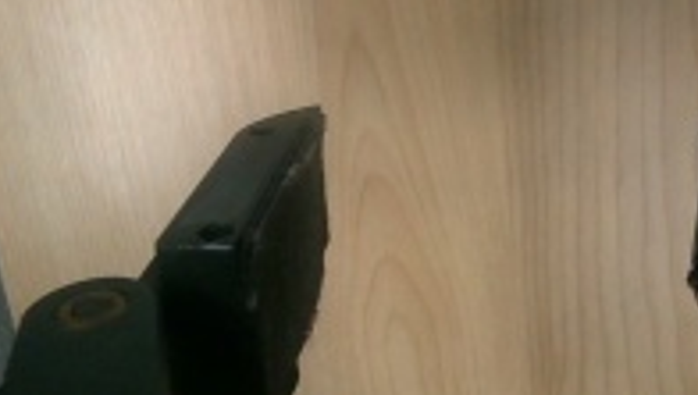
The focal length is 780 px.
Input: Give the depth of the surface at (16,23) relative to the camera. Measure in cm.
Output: 24.8 cm
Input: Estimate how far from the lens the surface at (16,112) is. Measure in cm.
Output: 25.6 cm
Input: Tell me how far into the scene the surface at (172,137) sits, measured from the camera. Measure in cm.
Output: 25.8 cm
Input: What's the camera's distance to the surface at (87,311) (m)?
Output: 0.073 m
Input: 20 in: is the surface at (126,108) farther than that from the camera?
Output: no
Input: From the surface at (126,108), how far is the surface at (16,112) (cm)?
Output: 3.4 cm
